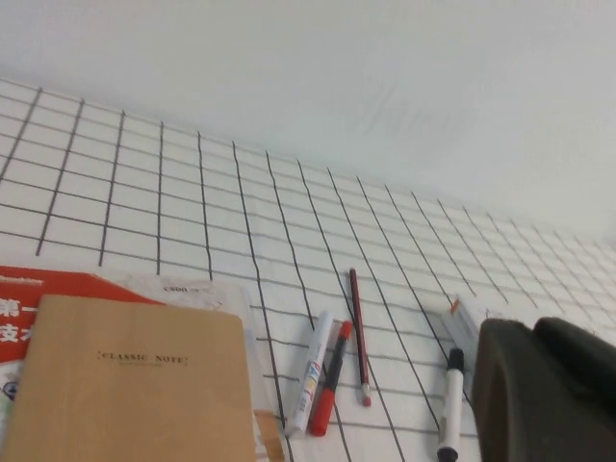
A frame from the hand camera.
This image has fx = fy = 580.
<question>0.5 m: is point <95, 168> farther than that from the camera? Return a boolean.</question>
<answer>true</answer>
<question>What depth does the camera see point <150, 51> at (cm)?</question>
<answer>The depth of point <150, 51> is 69.2 cm.</answer>
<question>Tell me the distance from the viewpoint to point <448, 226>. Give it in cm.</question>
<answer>Point <448, 226> sits 83.5 cm from the camera.</answer>
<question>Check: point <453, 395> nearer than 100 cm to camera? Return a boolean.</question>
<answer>true</answer>
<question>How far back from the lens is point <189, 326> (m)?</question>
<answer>Looking through the camera, point <189, 326> is about 0.420 m away.</answer>
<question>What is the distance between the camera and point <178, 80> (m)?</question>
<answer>The distance between the lens and point <178, 80> is 0.720 m.</answer>
